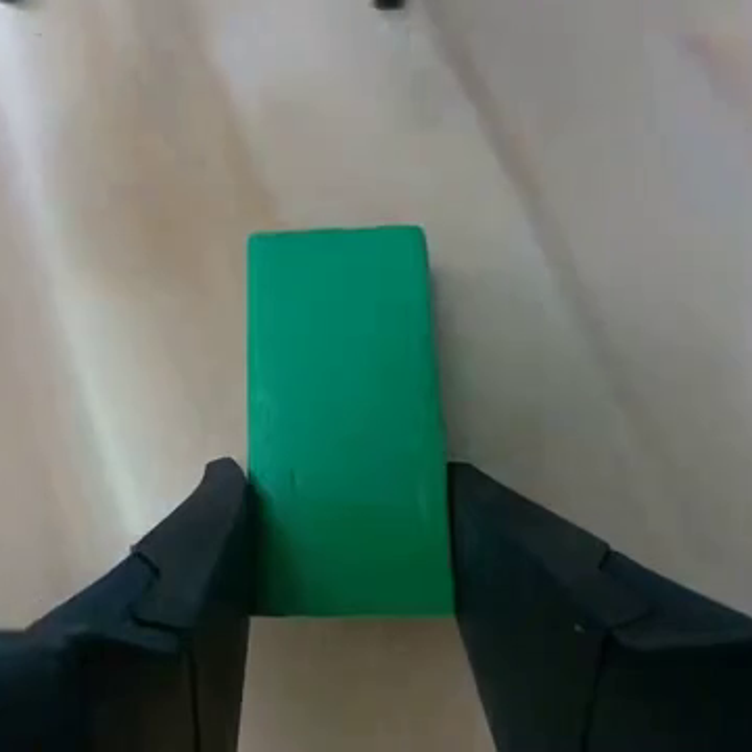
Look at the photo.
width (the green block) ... 0.028 meters
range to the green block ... 0.096 meters
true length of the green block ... 0.057 meters
